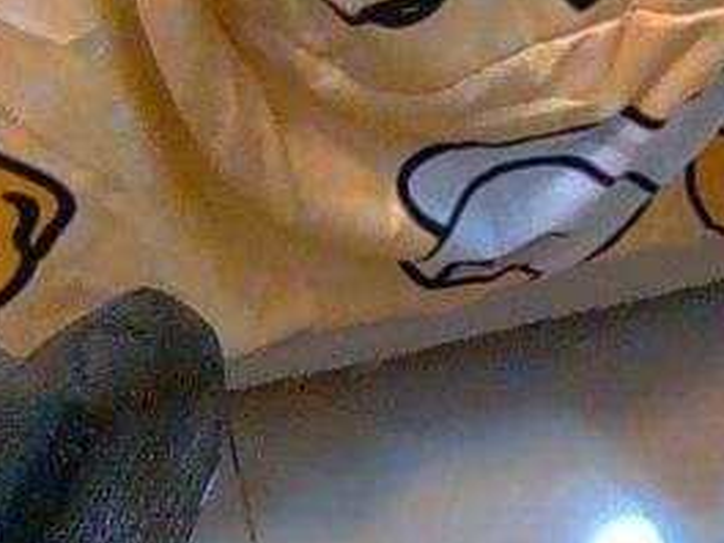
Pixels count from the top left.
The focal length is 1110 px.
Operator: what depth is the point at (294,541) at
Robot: 768 mm
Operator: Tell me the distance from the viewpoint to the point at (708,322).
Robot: 850 mm
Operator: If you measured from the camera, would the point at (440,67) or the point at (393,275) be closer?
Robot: the point at (440,67)
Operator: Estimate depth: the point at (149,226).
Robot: 408 mm
